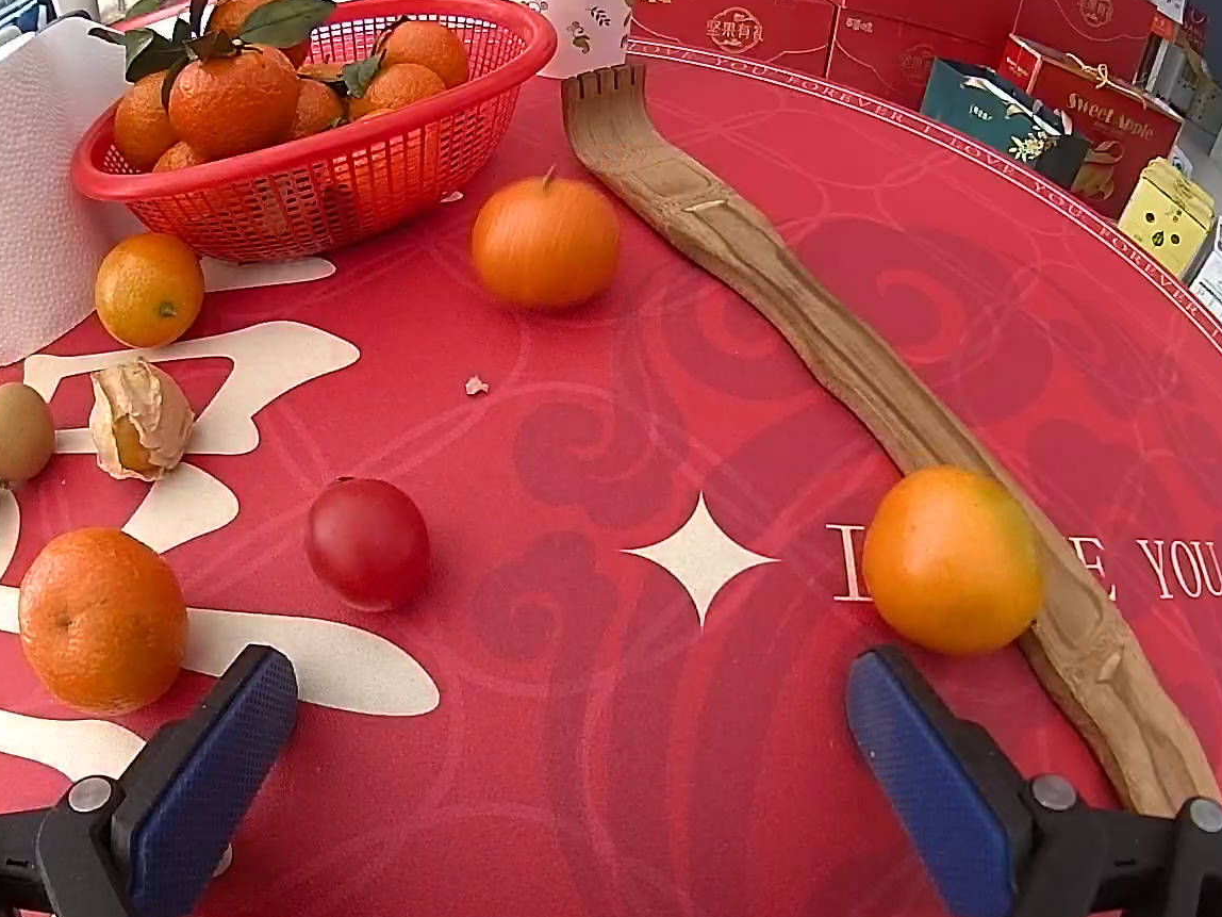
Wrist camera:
To push the red tomato at (x=369, y=550) closer to the long wooden back scratcher, which way in the camera image should the gripper shove it, right or left?
Right
To move the view from the red tomato at (x=369, y=550) over to the long wooden back scratcher, should the camera pan left or right?
Right
